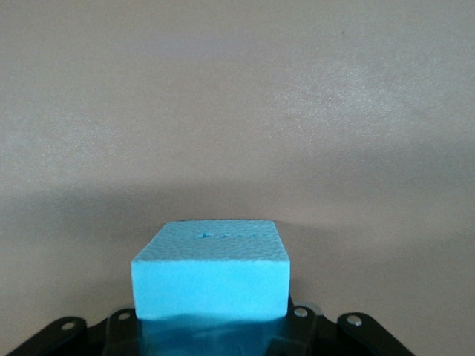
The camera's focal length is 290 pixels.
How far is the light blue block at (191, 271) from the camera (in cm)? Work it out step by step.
Real span ≈ 5.7 cm
Edges: (131, 271), (289, 271)
Span in pixels = 289 - 131 = 158 px
Depth = focal length · real span / span in pixels = 290 · 5.7 / 158 = 10.5 cm
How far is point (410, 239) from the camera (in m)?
0.16
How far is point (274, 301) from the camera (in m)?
0.10
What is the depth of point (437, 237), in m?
0.16
